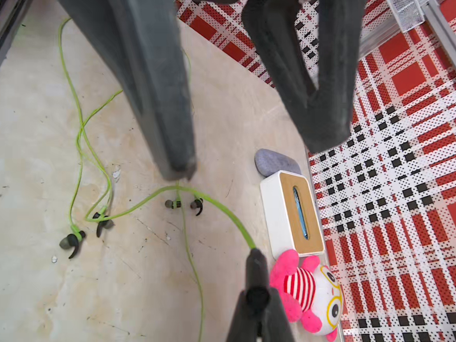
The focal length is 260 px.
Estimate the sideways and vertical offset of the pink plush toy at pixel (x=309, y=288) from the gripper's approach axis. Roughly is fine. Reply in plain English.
Move 10 cm to the right and 33 cm down.
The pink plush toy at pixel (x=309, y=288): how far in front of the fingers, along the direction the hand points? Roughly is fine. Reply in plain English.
28 cm ahead.
